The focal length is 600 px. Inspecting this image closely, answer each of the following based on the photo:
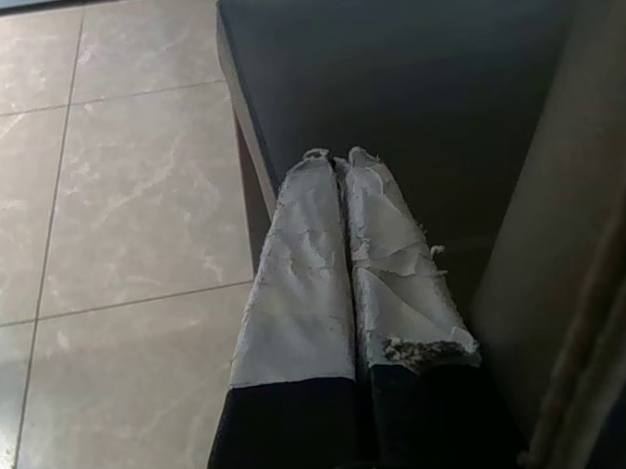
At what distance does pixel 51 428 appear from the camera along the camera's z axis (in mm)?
828

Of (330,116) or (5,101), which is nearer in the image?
(330,116)

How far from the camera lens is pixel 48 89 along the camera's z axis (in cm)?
141.4

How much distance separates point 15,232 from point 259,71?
0.897 m

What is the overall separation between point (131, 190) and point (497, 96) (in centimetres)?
94.5

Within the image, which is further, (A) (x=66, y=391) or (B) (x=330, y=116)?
(A) (x=66, y=391)

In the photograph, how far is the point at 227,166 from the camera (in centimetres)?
119.5

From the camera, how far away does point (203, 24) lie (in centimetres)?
159.6

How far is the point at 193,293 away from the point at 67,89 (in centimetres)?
73.8

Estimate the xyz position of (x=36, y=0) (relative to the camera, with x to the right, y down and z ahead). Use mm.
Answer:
(-809, -684, 1675)

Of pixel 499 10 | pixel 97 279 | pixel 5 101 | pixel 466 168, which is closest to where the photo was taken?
pixel 466 168

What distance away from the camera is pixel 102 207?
3.694 ft

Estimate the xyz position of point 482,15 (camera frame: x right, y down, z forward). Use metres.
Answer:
(0.109, -0.143, 0.389)

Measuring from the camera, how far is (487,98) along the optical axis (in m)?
0.329

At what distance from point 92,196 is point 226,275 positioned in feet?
1.146

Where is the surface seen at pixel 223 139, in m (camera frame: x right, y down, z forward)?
(-0.192, -0.201, 1.256)

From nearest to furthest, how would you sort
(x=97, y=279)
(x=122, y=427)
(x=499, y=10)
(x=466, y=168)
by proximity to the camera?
1. (x=466, y=168)
2. (x=499, y=10)
3. (x=122, y=427)
4. (x=97, y=279)

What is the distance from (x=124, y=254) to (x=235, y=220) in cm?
20.6

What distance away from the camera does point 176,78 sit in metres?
1.425

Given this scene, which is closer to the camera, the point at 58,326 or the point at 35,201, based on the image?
the point at 58,326

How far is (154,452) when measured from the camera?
801 mm

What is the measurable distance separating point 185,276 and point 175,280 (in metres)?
0.018

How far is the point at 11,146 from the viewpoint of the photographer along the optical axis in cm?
126.6
